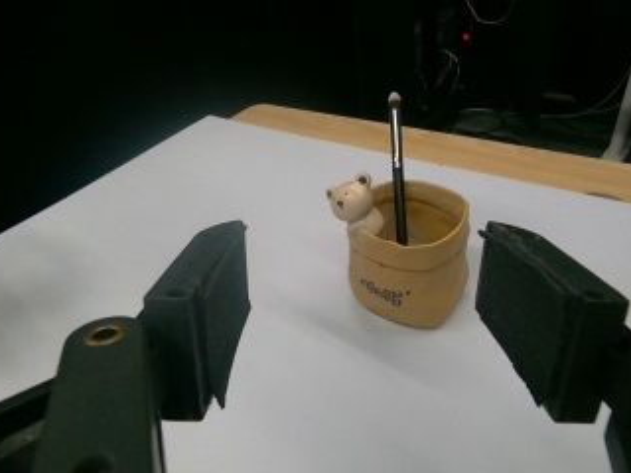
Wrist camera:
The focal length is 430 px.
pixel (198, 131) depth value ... 643 millimeters.
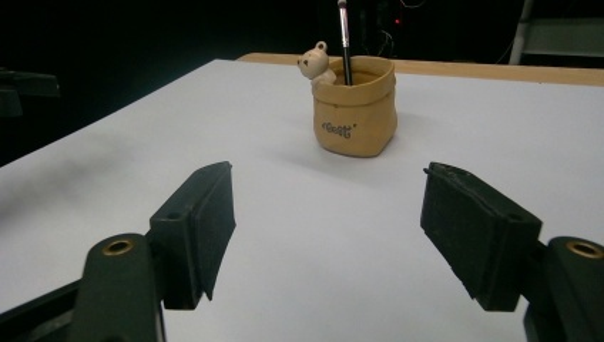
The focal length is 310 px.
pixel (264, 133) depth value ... 388 millimeters.
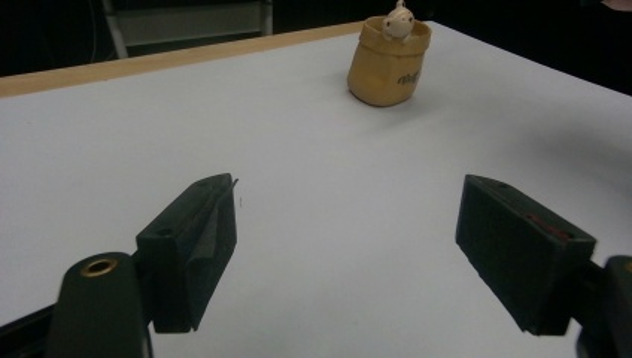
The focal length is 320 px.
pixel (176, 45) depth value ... 1659 millimeters.
